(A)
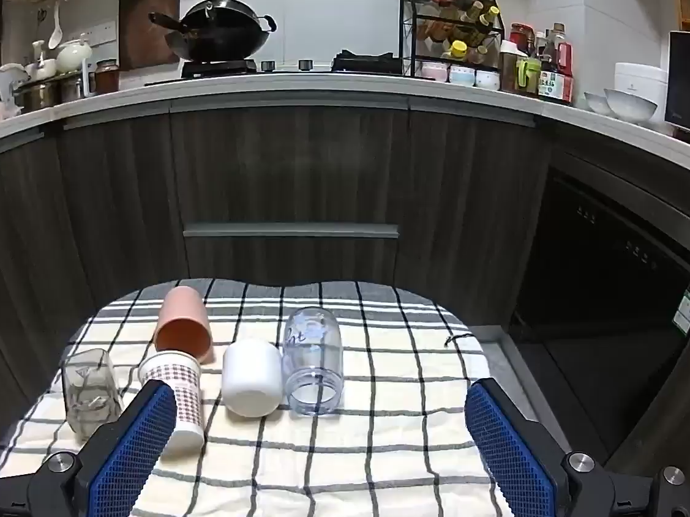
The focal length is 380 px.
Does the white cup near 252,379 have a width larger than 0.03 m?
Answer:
Yes
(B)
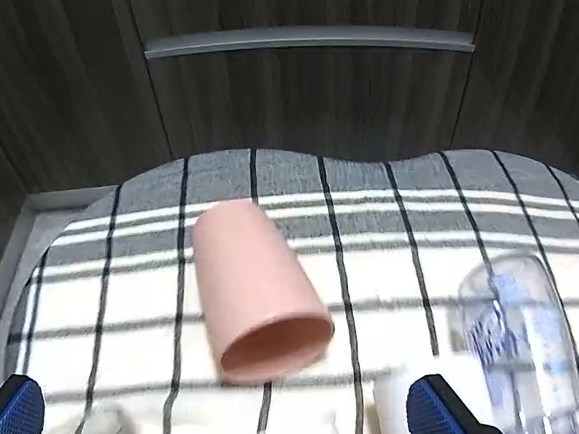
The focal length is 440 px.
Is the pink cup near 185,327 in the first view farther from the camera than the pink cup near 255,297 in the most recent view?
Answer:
Yes
